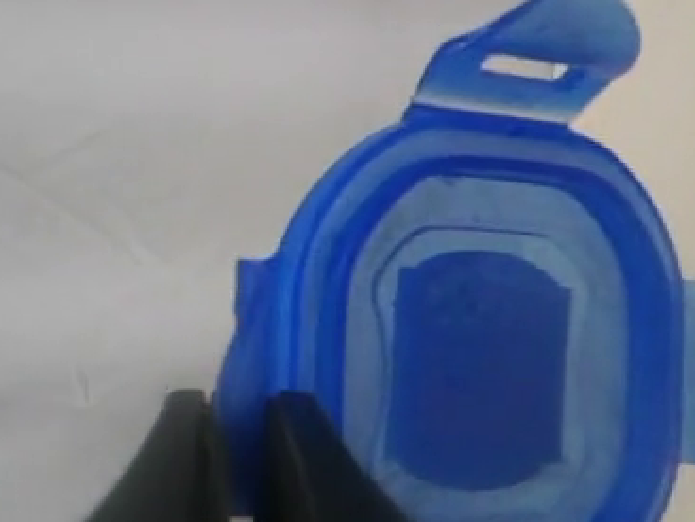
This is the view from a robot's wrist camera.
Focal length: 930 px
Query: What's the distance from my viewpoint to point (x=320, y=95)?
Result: 54.0 cm
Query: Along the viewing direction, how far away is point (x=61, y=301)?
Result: 51.3 cm
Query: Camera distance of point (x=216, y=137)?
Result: 52.5 cm
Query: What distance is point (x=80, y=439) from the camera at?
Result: 53.0 cm
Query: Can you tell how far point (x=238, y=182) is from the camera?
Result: 53.4 cm
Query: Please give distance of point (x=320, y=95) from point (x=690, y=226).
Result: 20.8 cm
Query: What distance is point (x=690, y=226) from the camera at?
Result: 47.0 cm
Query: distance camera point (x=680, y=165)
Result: 47.9 cm
